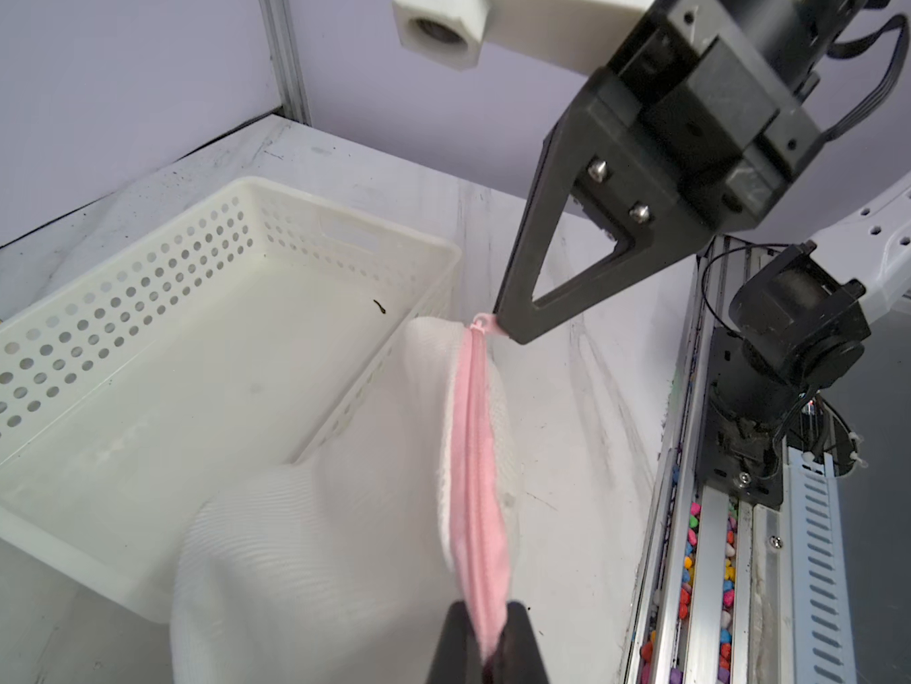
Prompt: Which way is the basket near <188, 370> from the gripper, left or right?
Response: Left!

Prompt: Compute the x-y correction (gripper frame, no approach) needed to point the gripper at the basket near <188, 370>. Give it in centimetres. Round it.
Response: Shift 28 centimetres left and 10 centimetres down.

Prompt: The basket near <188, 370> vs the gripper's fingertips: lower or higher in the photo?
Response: The basket near <188, 370> is higher in the photo.

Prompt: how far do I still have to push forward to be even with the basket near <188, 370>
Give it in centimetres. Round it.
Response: Close to 31 centimetres.

